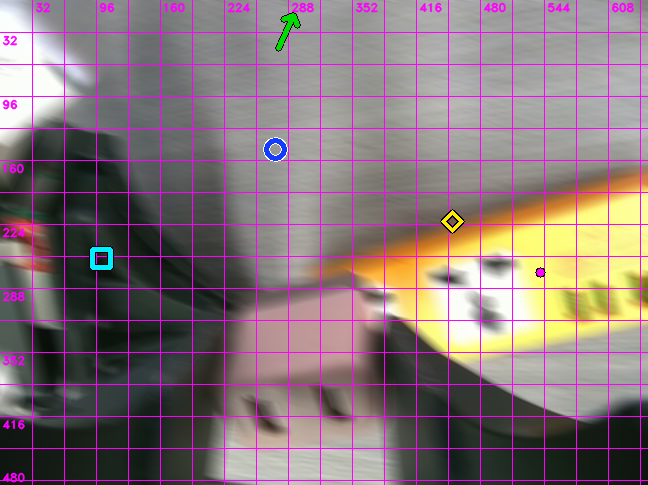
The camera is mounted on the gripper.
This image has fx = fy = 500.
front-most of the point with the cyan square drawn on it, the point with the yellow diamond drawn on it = The point with the cyan square drawn on it.
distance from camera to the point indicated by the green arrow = 9 inches.
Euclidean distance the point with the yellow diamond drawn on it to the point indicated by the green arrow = 4 inches.
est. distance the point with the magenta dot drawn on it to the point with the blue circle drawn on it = 5 inches.
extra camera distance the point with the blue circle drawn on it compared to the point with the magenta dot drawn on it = 2 inches.
